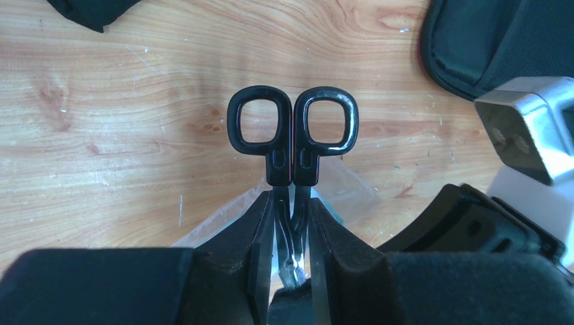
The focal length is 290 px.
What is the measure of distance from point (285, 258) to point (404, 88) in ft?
0.64

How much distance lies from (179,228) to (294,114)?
0.13 m

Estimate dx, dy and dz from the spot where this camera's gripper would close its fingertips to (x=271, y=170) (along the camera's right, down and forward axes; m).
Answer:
(-0.009, -0.016, -0.008)

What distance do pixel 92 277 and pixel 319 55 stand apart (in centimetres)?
22.2

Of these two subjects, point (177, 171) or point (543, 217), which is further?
point (177, 171)

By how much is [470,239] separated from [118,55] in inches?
8.29

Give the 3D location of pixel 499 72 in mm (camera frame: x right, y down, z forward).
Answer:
(181, -81, 252)

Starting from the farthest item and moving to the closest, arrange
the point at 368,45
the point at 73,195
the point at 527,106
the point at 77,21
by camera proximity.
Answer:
the point at 368,45
the point at 73,195
the point at 77,21
the point at 527,106

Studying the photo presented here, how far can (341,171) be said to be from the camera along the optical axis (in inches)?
9.96

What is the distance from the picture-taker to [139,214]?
0.640 feet

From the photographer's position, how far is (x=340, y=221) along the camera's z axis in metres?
0.26

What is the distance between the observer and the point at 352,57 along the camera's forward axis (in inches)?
9.40

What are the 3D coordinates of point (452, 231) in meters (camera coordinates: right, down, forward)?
(0.072, 0.029, 0.130)

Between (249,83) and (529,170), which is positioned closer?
(529,170)

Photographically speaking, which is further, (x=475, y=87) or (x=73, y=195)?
(x=475, y=87)

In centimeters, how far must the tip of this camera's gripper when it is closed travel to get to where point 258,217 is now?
4.3

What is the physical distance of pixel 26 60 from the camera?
159 millimetres

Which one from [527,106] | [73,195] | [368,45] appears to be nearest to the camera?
[527,106]

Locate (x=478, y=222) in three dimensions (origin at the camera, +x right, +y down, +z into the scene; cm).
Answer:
(7.6, 2.3, 11.9)

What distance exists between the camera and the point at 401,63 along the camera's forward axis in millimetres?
259

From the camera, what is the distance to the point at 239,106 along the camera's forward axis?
0.13 meters

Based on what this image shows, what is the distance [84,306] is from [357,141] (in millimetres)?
241

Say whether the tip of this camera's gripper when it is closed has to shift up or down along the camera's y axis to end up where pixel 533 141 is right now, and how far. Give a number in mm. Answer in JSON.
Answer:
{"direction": "up", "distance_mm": 28}

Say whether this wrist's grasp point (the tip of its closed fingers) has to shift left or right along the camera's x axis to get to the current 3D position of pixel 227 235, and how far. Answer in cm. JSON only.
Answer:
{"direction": "left", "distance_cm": 1.9}

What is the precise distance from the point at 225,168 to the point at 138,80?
0.08 meters

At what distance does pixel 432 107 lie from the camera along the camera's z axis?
28.3 centimetres

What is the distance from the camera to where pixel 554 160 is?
113mm
